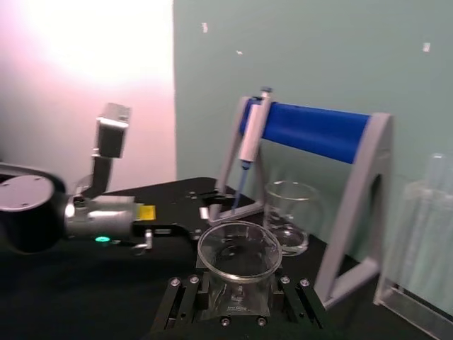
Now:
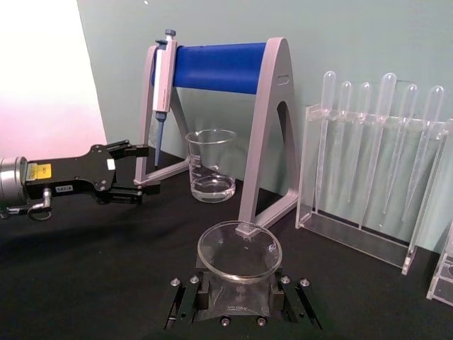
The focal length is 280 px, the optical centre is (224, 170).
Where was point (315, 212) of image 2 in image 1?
[398, 290]
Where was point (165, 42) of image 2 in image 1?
[261, 98]
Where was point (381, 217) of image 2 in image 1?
out of view
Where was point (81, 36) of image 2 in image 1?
[172, 73]
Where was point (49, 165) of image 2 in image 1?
[153, 207]
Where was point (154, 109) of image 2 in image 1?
[241, 158]
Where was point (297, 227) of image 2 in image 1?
[376, 302]
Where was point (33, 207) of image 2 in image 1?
[137, 246]
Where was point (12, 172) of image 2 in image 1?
[127, 212]
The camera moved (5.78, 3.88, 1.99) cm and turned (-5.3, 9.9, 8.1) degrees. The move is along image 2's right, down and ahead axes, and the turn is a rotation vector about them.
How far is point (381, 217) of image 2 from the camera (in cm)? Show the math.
Match in image 1: out of view, so can't triangulate
Estimated depth ≈ 40.8 cm
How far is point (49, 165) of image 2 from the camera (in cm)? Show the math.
Match in image 1: (153, 207)
Lens distortion: small
With the camera's turn undone = (153, 207) rotated by (5.3, -9.9, -8.1) degrees = (104, 196)
Parallax in x = 104 − 49 = 55 px
Pixels from centre = 104 − 224 = -120 px
Depth = (focal length × move right − pixels from centre × move ahead) / parallax = (280 × 5.78 − (-120) × 1.99) / 55 = (1618.4 − (-238.8)) / 55 = 1857.2 / 55 = 33.8 cm
